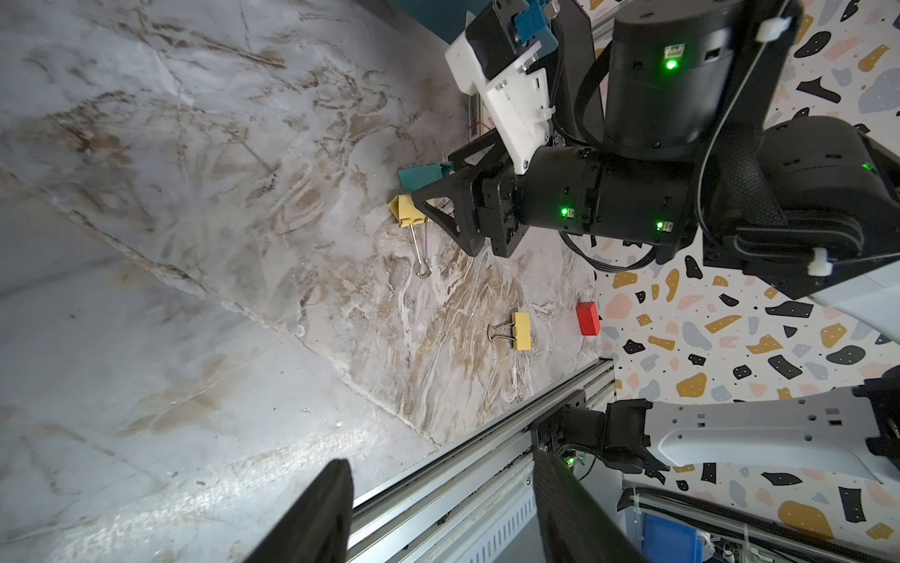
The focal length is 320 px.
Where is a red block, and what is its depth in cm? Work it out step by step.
Position in the image: (588, 319)
Endpoints: (585, 302), (592, 335)
Size in the image = sqrt((592 - 585)^2 + (335 - 302)^2) = 34 px
Real size ≈ 6.5 cm
Depth = focal length * real size / size in the image = 320 * 6.5 / 34 = 61.2 cm
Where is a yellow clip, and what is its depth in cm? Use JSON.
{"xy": [401, 206], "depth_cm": 29.8}
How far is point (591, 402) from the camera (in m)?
0.65
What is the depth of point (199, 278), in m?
0.20
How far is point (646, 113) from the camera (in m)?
0.15
